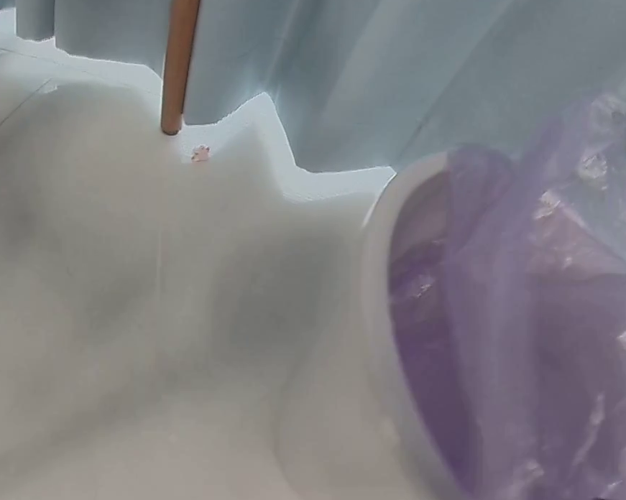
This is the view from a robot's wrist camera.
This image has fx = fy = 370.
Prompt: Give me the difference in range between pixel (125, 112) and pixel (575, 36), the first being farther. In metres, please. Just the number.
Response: 0.187

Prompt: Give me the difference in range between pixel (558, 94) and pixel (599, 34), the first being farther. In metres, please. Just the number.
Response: 0.049

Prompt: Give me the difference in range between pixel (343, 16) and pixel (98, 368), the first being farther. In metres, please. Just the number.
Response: 0.067

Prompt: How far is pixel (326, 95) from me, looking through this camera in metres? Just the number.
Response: 0.396

